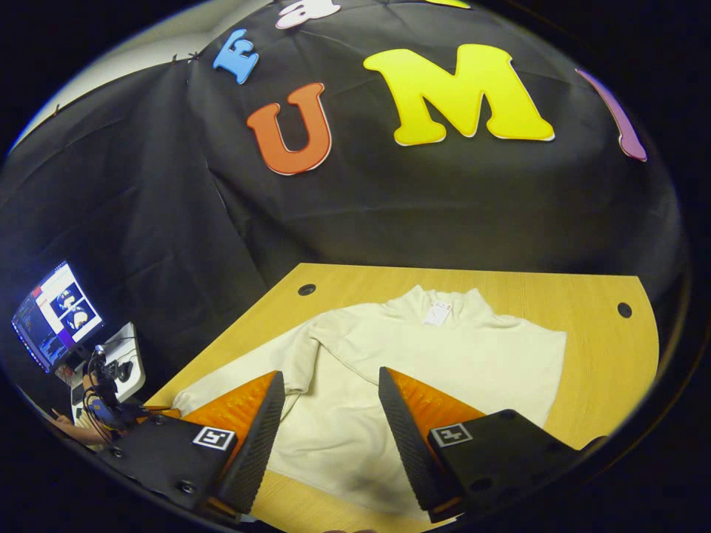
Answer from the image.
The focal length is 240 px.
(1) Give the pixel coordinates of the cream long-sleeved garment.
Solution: 449,356
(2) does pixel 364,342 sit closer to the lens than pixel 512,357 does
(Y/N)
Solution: N.
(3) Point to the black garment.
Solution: No black garment visible.
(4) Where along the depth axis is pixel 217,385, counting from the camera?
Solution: ~38.1 centimetres.
